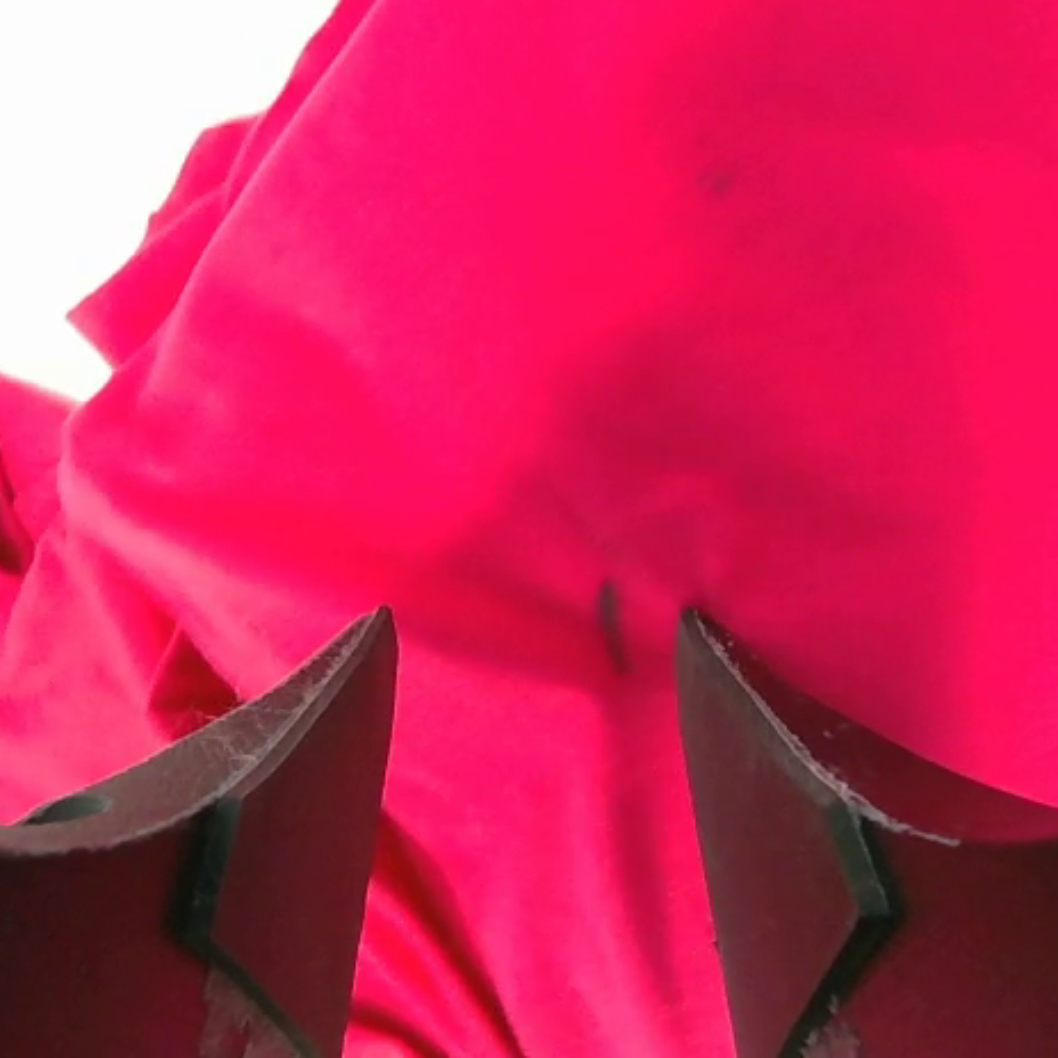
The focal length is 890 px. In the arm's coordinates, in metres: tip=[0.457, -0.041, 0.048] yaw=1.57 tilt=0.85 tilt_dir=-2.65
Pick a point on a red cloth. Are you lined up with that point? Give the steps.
Red cloth: at (819, 304)
Spot straight below the gripper: (543, 632)
Offset right in the image ~ 0.044 m
Offset up in the image ~ 0.053 m
Image right, in the arm's axes = (cos(yaw), sin(yaw)) = (cos(1.57), sin(1.57)) = (0.001, 1.000)
Image up, in the arm's axes = (-sin(yaw), cos(yaw)) = (-1.000, 0.001)
Move = offset right * image right + offset up * image up = 0.044 * (0.001, 1.000) + 0.053 * (-1.000, 0.001) = (-0.053, 0.044) m
Goal = tip + move = (0.457, -0.041) + (-0.053, 0.044) = (0.404, 0.003) m
Distance to move = sqrt((-0.053)**2 + 0.044**2) = 0.069 m
Lined up (within 0.02 m)? 0.069 >= 0.02, so no
